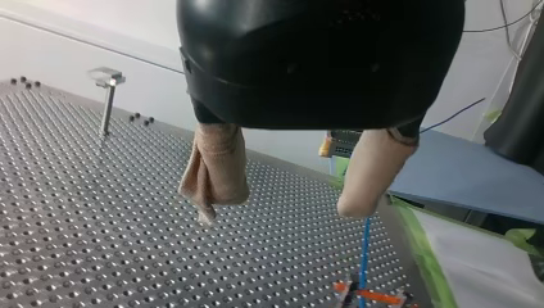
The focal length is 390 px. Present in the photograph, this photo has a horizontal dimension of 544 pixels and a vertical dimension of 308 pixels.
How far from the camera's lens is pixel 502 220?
0.920 metres

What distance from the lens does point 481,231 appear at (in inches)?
32.89

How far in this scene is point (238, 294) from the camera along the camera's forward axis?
0.405 m

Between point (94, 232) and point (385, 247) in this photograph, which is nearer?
point (94, 232)

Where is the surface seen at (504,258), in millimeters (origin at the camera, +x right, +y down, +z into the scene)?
(436, 176, 746)

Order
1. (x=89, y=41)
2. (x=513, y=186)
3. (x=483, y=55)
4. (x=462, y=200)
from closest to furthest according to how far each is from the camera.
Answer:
1. (x=462, y=200)
2. (x=513, y=186)
3. (x=89, y=41)
4. (x=483, y=55)

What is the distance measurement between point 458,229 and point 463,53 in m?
0.827

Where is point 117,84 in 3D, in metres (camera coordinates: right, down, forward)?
(-0.249, -0.129, 0.613)

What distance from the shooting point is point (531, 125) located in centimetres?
118.7

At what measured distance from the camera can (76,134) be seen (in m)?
0.638

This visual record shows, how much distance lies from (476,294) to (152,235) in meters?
0.468

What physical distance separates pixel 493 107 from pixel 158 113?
120.9cm

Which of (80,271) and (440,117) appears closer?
(80,271)

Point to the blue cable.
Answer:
(366, 247)

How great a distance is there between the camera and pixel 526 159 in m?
1.212

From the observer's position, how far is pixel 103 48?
1210mm

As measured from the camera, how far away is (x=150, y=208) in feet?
1.640

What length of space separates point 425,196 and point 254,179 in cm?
39.2
